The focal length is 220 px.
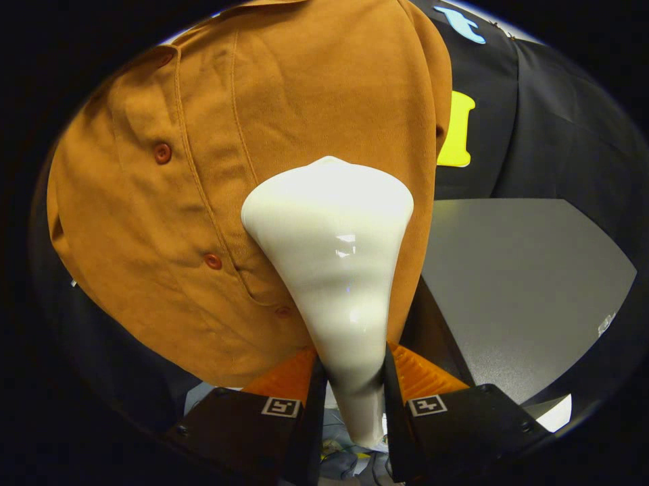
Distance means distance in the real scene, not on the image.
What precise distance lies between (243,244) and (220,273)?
4.1 cm

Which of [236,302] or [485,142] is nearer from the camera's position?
[236,302]

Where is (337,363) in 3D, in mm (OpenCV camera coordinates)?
(4, 73, 101)

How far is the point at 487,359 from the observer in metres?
0.11

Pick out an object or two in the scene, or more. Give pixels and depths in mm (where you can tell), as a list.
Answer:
- glossy white garment steamer [337,263]
- grey tabletop [512,283]: 162 mm
- orange-brown button-up shirt [222,169]: 120 mm

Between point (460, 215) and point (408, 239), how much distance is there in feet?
0.55

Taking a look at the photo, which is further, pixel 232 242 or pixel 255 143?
pixel 232 242

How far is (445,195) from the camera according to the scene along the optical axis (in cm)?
69.9

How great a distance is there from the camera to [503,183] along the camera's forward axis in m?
0.65

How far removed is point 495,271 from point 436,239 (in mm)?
80

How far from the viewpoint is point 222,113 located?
0.323 ft

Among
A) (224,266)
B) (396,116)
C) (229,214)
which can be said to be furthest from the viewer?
(224,266)

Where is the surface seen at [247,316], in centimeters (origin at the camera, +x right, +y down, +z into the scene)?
(-7.1, 7.4, 18.2)

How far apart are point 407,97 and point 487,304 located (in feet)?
0.65

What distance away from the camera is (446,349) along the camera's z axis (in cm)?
14.2

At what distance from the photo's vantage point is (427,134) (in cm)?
11.3

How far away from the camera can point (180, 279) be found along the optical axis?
16.2 centimetres

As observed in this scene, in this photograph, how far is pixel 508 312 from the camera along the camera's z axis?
139 millimetres
